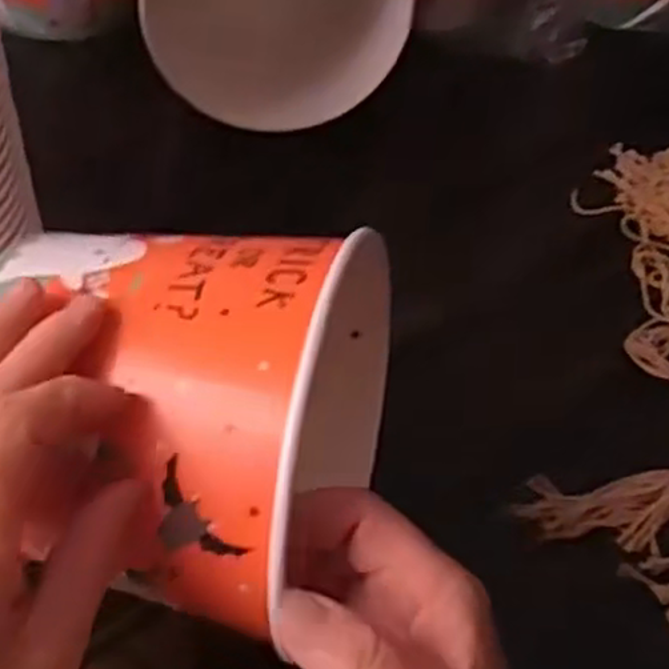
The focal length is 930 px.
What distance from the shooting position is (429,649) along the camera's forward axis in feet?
0.95

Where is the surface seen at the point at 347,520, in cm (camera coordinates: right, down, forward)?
(0.4, 6.1, 30.7)

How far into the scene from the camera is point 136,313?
314 millimetres

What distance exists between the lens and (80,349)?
30.5 cm

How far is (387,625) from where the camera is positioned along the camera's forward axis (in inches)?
11.80

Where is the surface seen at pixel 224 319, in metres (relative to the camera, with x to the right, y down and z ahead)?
(-0.037, -0.005, 0.306)

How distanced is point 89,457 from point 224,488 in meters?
0.05

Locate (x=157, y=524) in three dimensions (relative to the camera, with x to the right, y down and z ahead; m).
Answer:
(-0.057, 0.062, 0.299)

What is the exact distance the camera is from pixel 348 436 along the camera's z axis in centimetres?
42.9

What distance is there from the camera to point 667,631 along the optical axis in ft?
1.33

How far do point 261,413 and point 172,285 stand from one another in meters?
0.06

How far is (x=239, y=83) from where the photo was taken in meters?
0.61

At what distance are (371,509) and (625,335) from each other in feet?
0.89

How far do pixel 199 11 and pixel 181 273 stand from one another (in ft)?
1.01

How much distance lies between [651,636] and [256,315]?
0.23m

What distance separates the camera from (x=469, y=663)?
0.28 meters

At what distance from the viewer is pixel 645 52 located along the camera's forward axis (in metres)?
0.75
